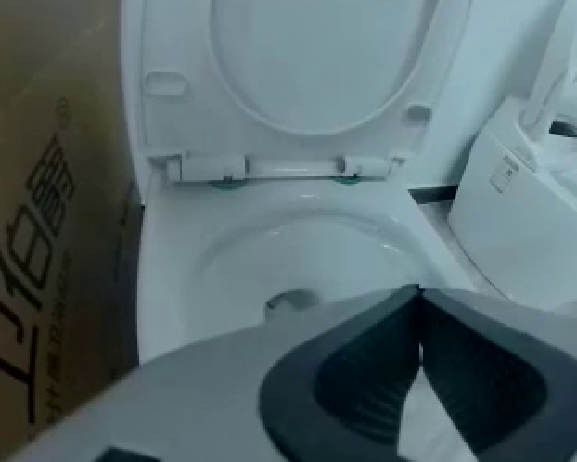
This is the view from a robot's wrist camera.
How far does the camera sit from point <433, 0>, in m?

About 0.223 m

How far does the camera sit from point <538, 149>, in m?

About 0.522 m

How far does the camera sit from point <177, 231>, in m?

About 0.332 m

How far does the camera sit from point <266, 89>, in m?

About 0.300 m

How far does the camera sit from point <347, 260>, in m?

About 0.466 m

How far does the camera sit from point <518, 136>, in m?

About 0.555 m

